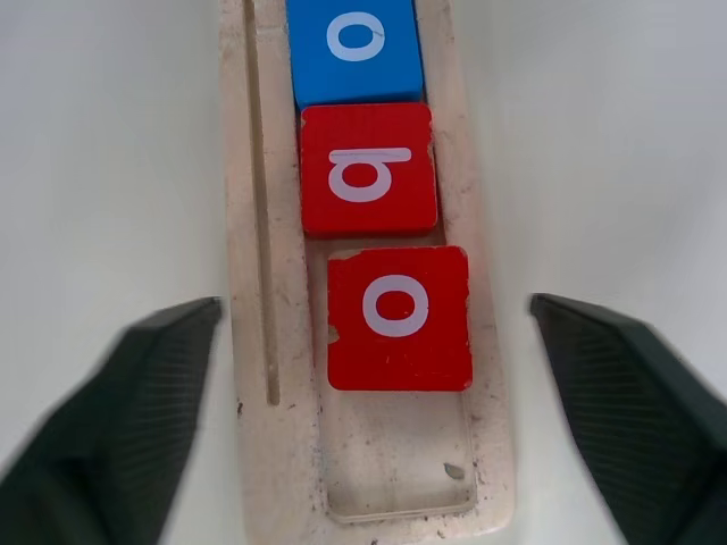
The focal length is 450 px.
- distance camera to the surface at (404, 224): 10 centimeters
- the surface at (312, 520) depth from viewpoint: 10 centimeters
- the surface at (453, 95) observed depth: 11 centimeters
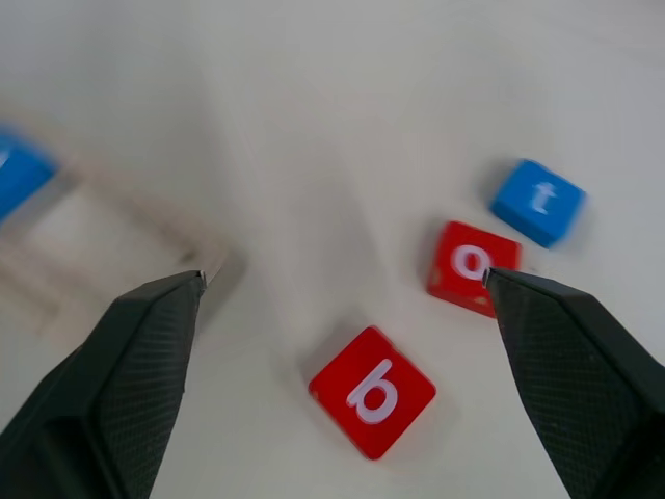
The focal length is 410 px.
- distance camera to the surface at (120, 202): 17 centimeters
- the surface at (619, 480) depth from viewpoint: 6 centimeters
- the surface at (175, 310) observed depth: 8 centimeters
